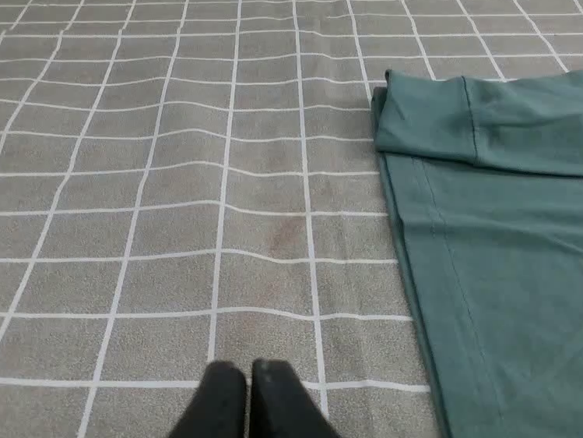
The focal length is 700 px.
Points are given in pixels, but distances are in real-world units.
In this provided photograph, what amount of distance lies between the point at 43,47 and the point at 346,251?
333 millimetres

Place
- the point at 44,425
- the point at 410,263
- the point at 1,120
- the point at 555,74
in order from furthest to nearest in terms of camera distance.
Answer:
the point at 555,74 > the point at 1,120 > the point at 410,263 > the point at 44,425

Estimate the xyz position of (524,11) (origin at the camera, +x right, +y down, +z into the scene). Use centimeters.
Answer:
(19.2, -17.2, 61.0)

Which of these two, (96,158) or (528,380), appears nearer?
(528,380)

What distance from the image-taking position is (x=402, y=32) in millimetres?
577

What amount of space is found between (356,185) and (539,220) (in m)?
0.098

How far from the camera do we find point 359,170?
1.373ft

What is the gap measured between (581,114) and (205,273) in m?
0.263

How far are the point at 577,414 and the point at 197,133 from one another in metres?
0.268

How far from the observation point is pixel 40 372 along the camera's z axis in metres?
0.293

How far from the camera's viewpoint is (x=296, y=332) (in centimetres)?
31.5

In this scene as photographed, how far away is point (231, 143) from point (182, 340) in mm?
164

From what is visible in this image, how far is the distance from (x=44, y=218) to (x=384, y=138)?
0.203m

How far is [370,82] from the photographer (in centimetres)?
50.8

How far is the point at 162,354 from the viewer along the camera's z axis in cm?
30.4

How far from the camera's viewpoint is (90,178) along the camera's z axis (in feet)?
1.338

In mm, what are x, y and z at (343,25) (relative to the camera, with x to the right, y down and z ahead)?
(42, -159, 589)

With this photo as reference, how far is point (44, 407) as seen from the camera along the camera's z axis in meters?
0.280

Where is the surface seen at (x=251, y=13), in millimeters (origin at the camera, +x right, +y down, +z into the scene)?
(-35, -176, 608)

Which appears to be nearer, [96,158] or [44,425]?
[44,425]

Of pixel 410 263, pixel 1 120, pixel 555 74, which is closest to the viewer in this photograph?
pixel 410 263

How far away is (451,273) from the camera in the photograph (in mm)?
346

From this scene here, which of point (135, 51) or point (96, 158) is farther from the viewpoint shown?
point (135, 51)
